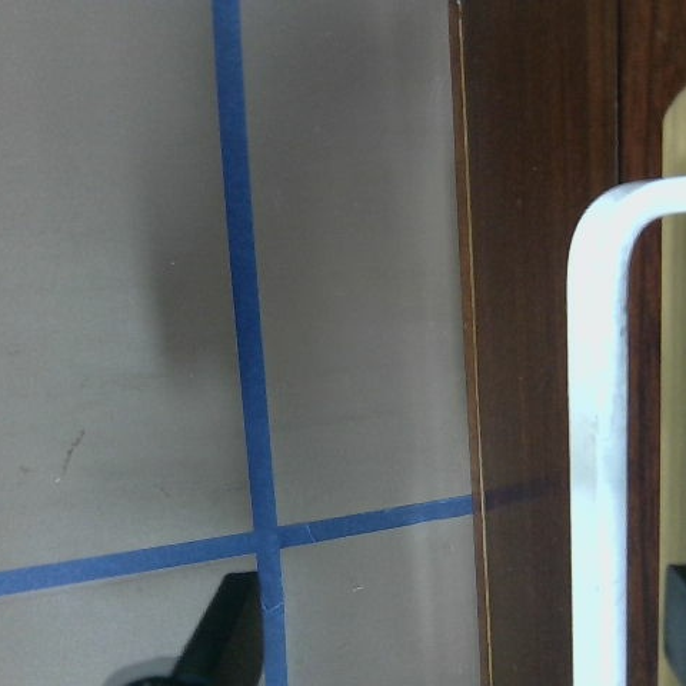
You point straight at the white bar handle at column 596, row 430 after moving 0.028 metres right and 0.041 metres up.
